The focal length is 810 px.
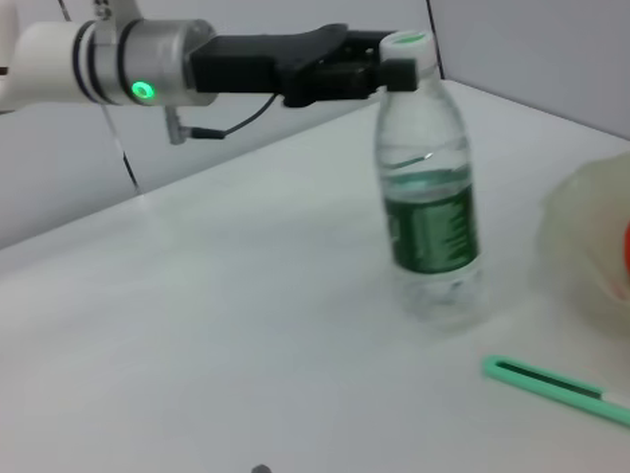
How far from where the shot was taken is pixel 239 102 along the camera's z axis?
93.3cm

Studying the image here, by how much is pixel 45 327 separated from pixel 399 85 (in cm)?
39.9

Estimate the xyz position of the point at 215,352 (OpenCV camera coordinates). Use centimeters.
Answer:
(-7.4, 8.6, 60.5)

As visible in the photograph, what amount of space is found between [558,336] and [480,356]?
51mm

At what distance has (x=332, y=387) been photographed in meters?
0.534

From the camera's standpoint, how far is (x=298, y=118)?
0.967 meters

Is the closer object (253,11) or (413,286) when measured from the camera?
(413,286)

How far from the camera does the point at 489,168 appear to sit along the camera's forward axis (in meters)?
0.757

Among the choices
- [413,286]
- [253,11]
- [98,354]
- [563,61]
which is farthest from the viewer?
[253,11]

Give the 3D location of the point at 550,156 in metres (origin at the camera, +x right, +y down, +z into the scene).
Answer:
(0.216, -0.074, 0.745)

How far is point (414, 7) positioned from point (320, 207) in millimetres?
323

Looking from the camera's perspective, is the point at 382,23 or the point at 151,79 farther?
the point at 382,23

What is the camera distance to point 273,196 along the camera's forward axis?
82.6cm

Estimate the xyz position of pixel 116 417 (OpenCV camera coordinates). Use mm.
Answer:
(-137, 124, 568)

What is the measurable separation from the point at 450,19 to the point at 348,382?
0.543 meters

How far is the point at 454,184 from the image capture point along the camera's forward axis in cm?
49.8

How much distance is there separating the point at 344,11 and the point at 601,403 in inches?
23.72

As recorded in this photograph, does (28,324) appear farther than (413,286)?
Yes

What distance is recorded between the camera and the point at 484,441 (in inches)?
18.08

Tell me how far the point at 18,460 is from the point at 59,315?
18.6 cm

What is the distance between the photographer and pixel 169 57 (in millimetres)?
512

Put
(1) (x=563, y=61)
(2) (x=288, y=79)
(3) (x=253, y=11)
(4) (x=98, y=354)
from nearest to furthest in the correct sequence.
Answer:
(2) (x=288, y=79) → (4) (x=98, y=354) → (1) (x=563, y=61) → (3) (x=253, y=11)

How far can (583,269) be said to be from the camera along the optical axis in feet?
1.773
